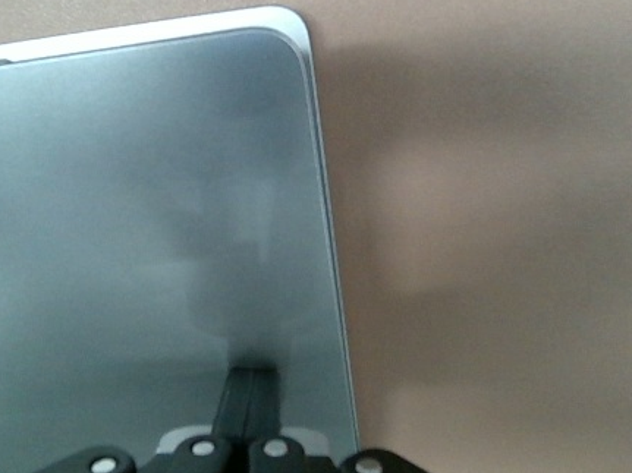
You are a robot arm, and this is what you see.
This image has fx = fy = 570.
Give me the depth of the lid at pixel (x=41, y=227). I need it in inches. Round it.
The lid at pixel (x=41, y=227) appears at a camera distance of 7 inches.
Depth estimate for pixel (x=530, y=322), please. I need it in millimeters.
From where the picture was taken, pixel (x=530, y=322) is about 194 millimeters away.
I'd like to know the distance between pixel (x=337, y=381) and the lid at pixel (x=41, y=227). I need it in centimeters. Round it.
The 3D distance between pixel (x=337, y=381) and the lid at pixel (x=41, y=227) comes to 11 centimeters.
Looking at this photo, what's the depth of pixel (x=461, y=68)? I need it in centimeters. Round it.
Pixel (x=461, y=68) appears at a camera distance of 17 centimeters.
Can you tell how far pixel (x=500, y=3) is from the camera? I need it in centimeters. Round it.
The distance between the lens and pixel (x=500, y=3) is 16 centimeters.
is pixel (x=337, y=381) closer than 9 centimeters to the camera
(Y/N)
N
